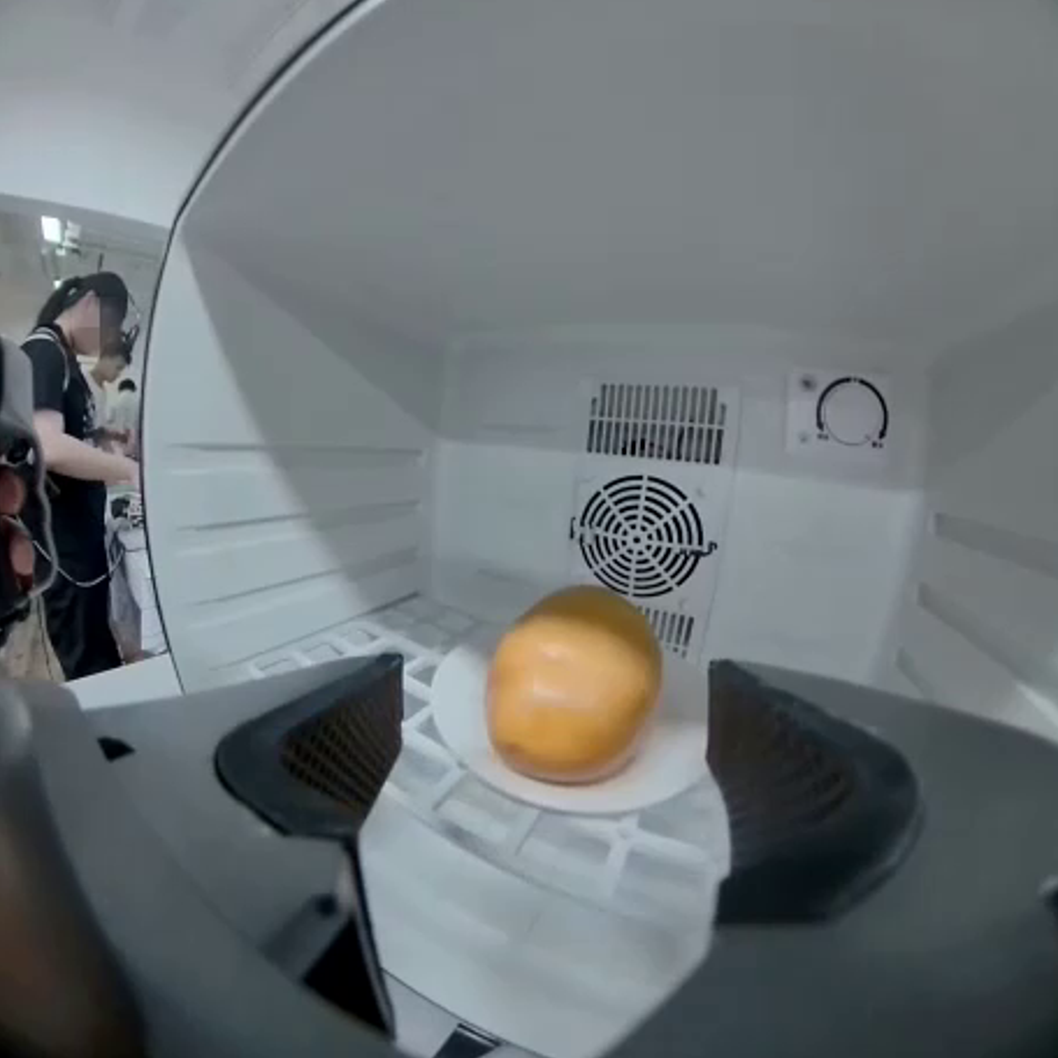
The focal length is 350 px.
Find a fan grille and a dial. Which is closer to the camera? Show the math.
Fan grille: pixel (655, 530), depth ≈ 22.9 cm
Dial: pixel (852, 409), depth ≈ 17.4 cm
Depths: 17.4 < 22.9
Answer: dial
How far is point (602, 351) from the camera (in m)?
0.236
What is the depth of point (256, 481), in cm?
17.2
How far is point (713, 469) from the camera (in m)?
0.215
